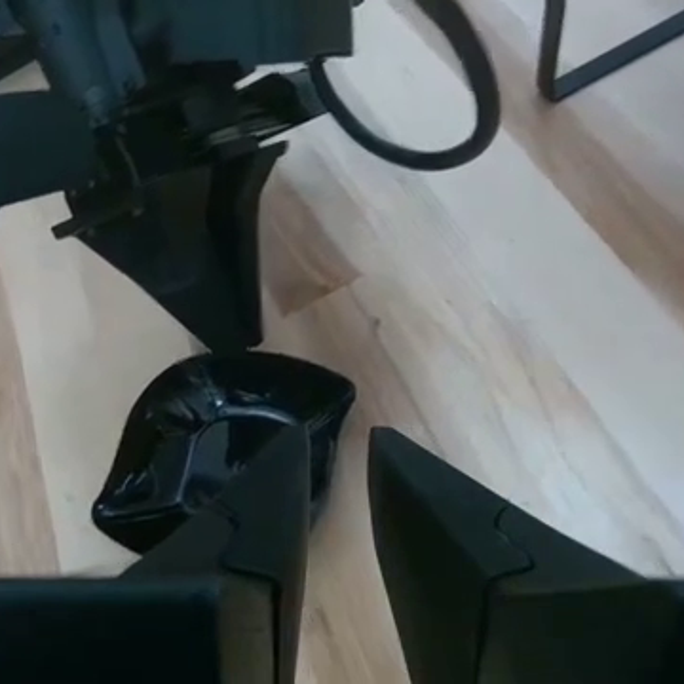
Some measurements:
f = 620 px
**Question:** Hey, is the plate at (223, 447) within 18 centimetres of your fingertips right now? Reply YES or NO.
**Answer:** YES

